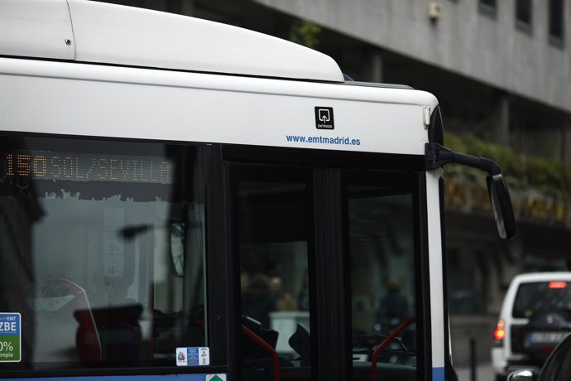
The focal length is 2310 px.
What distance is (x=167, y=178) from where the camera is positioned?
1212 centimetres

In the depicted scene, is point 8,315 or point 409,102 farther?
point 409,102

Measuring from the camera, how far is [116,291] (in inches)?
458

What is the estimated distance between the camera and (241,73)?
13.0m

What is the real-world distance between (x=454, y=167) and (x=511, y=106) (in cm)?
1501

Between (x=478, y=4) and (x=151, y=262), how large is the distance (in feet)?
152

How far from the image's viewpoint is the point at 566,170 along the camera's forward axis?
62437 mm

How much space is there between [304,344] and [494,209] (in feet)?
5.00

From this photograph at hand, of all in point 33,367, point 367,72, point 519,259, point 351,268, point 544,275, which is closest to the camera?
point 33,367

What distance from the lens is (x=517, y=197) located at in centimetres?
5687

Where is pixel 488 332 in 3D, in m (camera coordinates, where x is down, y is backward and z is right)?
(3.32, -54.06, 4.76)

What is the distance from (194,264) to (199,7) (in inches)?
1145

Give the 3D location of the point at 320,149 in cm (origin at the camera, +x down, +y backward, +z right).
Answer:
(-23, -1313, 20)

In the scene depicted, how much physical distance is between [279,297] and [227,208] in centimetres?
2014

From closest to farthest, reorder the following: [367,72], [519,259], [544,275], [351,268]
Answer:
1. [351,268]
2. [544,275]
3. [367,72]
4. [519,259]

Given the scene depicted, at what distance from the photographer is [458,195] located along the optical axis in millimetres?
50656

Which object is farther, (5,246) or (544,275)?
(544,275)

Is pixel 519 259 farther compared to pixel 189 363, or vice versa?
pixel 519 259

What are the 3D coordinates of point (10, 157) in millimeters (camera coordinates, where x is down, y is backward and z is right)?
(-161, -11344, -1353)

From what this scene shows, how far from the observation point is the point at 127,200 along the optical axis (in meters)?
11.8

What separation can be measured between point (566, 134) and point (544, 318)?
41.1 meters

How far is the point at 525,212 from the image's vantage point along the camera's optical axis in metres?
57.9

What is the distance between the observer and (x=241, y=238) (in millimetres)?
14469
